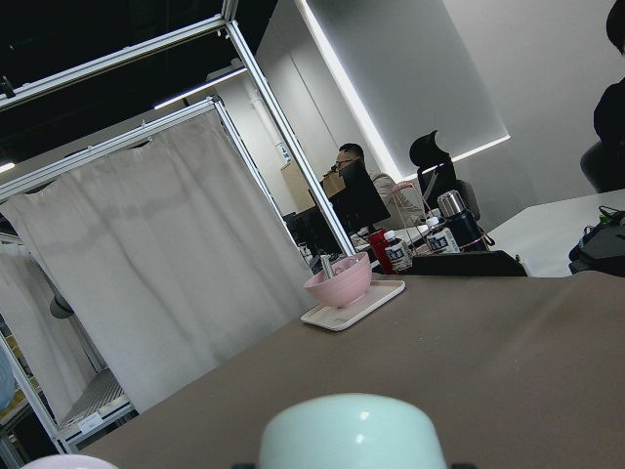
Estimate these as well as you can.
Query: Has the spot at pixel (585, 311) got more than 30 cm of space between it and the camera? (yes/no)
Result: yes
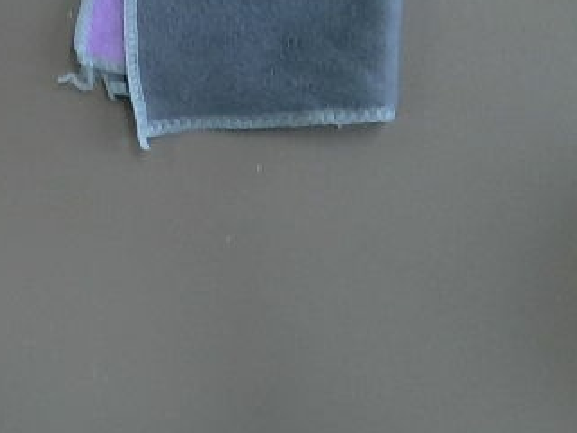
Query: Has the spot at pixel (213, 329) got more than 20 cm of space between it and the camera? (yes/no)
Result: yes
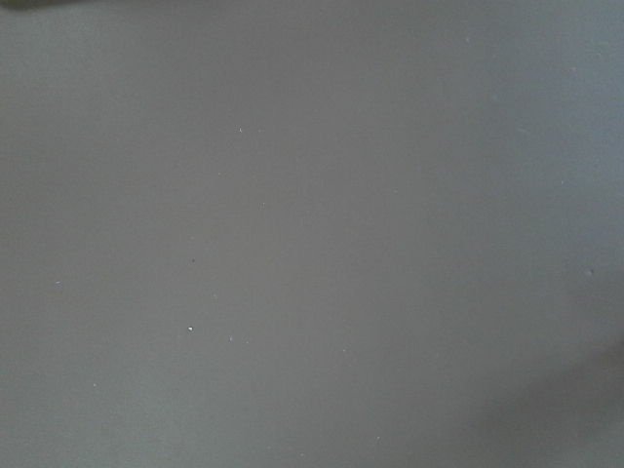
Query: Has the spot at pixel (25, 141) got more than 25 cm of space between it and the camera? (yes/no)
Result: yes
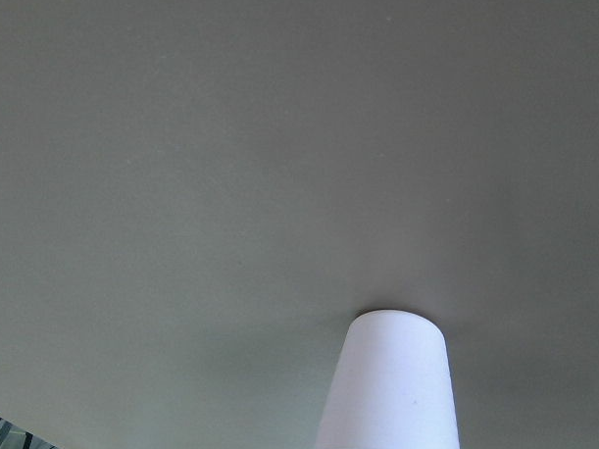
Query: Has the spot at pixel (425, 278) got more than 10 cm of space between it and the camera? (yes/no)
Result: yes
